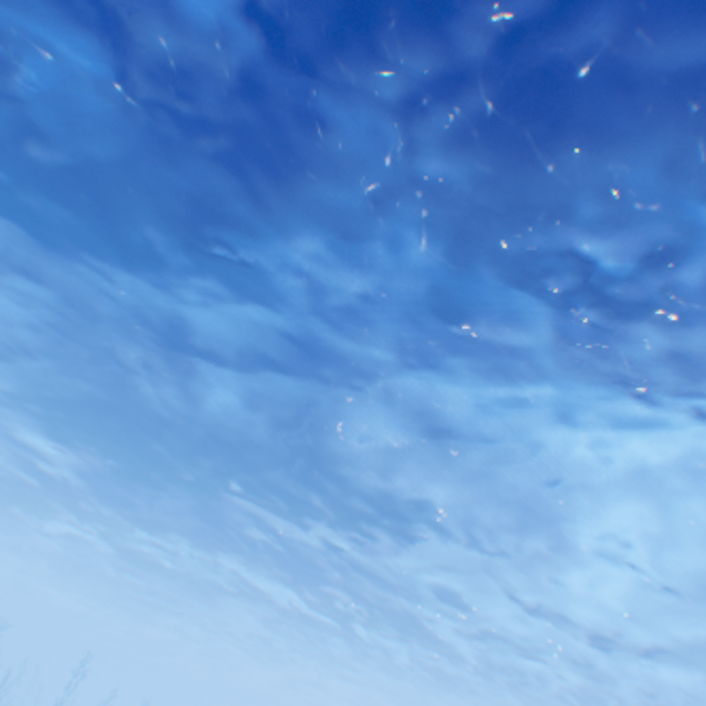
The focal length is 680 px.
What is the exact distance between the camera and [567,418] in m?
12.5

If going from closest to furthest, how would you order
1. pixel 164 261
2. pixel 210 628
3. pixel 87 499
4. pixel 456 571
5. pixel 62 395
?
1. pixel 164 261
2. pixel 62 395
3. pixel 456 571
4. pixel 87 499
5. pixel 210 628

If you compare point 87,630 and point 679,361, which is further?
point 87,630

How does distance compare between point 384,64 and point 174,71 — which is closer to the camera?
point 384,64

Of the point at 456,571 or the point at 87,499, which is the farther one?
the point at 87,499

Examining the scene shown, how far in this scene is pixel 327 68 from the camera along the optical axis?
26.8ft

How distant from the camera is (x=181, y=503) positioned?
80.6 ft

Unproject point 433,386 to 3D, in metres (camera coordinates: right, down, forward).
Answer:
(1.52, 0.66, 13.08)

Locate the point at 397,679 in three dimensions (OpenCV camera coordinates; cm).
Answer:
(245, 1846, 3844)

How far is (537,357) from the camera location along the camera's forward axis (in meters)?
11.4

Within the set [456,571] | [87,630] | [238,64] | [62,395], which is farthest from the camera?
[87,630]

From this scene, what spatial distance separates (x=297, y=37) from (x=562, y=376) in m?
6.88

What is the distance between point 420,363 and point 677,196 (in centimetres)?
553

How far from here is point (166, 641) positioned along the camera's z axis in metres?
59.7

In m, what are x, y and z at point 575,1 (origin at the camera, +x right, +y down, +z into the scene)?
(2.17, -3.45, 6.73)

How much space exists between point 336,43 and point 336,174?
6.44ft

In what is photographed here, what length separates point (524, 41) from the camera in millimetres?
7199

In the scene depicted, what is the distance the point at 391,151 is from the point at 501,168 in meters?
1.43

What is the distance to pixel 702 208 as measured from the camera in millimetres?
8168

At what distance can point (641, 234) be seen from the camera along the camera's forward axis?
8.73 metres

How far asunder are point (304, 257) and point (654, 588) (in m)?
12.8

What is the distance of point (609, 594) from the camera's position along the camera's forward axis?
18.6 metres

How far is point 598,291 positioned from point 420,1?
472cm
